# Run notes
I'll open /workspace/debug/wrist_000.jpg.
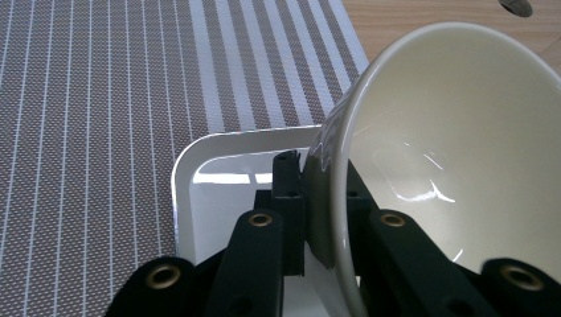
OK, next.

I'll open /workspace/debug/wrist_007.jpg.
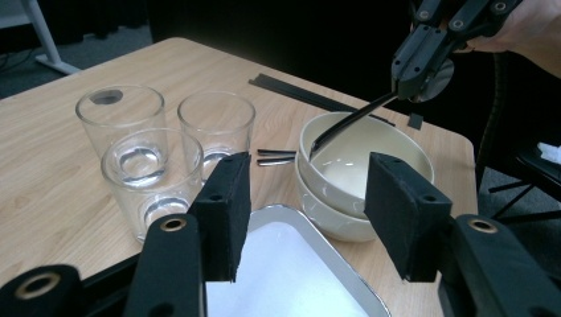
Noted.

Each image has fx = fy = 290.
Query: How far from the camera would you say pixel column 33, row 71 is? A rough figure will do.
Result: Its depth is about 59 inches.
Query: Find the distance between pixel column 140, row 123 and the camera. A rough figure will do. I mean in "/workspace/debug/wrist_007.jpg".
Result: Depth: 10 inches.
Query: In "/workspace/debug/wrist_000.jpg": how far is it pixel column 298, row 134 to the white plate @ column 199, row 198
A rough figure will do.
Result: approx 3 inches
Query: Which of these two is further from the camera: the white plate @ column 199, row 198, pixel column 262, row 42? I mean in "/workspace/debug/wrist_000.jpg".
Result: Probably pixel column 262, row 42.
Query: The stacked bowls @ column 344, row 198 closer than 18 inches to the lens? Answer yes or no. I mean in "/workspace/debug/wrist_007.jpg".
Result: yes
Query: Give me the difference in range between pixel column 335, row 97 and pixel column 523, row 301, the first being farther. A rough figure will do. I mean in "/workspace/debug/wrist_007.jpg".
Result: Pixel column 335, row 97 is 18 inches farther back.
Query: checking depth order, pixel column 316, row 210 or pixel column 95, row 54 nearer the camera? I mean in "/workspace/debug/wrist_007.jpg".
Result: Pixel column 316, row 210, I think.
